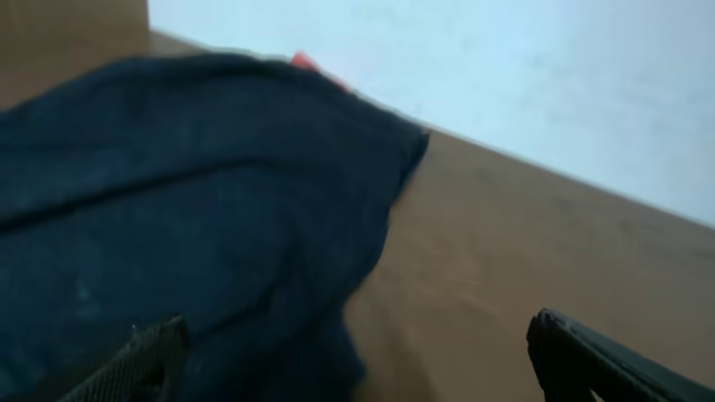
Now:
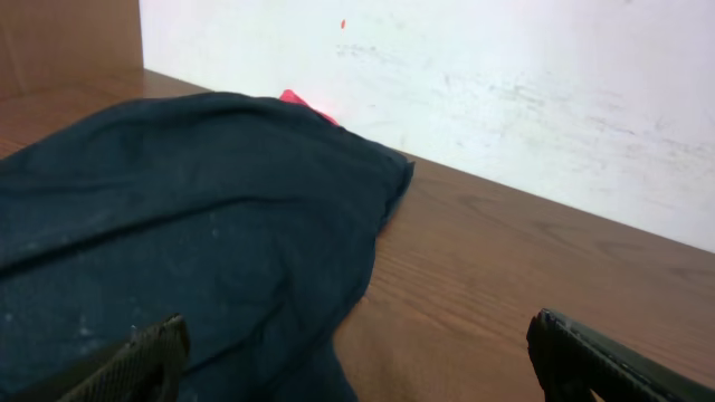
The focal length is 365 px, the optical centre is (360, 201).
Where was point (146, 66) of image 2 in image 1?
[152, 24]
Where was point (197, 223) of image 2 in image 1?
[201, 185]
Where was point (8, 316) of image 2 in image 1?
[4, 275]
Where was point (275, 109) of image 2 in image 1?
[283, 73]
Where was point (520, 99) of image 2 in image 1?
[545, 68]
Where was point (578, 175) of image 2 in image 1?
[601, 151]
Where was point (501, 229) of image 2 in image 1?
[518, 204]
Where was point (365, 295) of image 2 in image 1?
[377, 267]
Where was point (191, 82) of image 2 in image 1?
[198, 41]
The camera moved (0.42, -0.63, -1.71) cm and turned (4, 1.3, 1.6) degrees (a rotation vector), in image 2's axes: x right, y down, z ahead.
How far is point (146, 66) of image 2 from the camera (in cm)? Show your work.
In image 1: (152, 24)
Lens distortion: small
With the camera's turn undone = (152, 24) rotated by (-4, -1.3, -1.6) degrees = (143, 58)
Disparity in y = 58 - 66 = -8 px, too small to triangulate
Depth ≈ 65.8 cm
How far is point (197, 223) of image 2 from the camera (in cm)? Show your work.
In image 1: (201, 185)
Lens distortion: small
With the camera's turn undone = (201, 185) rotated by (-4, -1.3, -1.6) degrees = (191, 215)
Disparity in y = 215 - 223 = -8 px, too small to triangulate
Depth ≈ 25.2 cm
